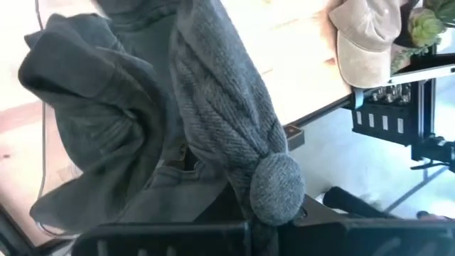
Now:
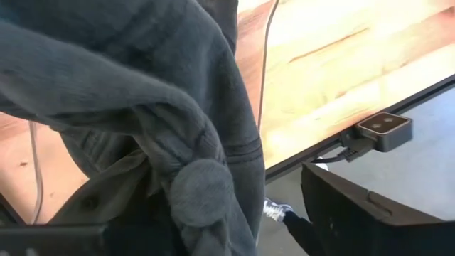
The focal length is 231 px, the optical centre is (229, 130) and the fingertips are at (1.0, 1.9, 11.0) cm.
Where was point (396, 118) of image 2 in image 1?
[296, 129]
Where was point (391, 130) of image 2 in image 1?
[291, 137]
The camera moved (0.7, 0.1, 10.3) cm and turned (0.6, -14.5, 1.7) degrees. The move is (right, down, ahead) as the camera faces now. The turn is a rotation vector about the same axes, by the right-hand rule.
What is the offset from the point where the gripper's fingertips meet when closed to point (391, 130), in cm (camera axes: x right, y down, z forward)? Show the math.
Same point in image 1: (291, 137)
Lens distortion: small, but the point shifts too little to triangulate reliably
Estimated depth ≈ 27.2 cm
Right of the camera ≈ 19.3 cm
Down from the camera ≈ 0.0 cm
From the fingertips = (right, down, depth) - fingertips = (19.3, 0.0, 27.2) - (1.0, 1.9, 11.0) = (18.3, -1.9, 16.2) cm
Would the fingertips close on that exact spot? no
